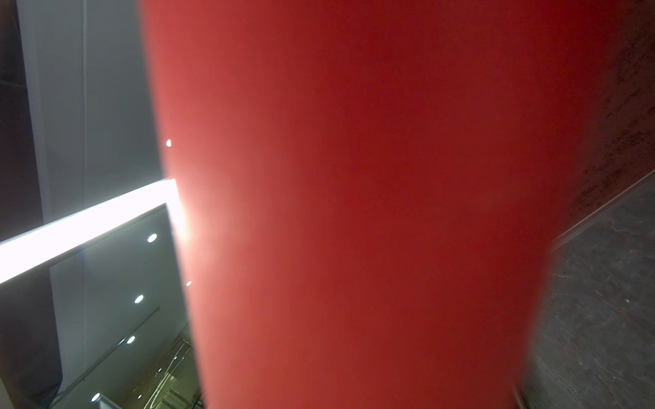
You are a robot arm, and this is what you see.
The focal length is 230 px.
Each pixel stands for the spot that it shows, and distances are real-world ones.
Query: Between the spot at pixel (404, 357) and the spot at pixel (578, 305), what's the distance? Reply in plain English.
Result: About 0.513 metres.
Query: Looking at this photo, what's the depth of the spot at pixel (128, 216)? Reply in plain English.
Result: The spot at pixel (128, 216) sits about 0.554 metres away.
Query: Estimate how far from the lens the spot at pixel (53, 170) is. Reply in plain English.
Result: 1.472 metres, roughly.
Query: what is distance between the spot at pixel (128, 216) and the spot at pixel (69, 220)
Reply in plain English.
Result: The distance is about 0.096 metres.
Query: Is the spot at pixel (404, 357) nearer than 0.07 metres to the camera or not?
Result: no
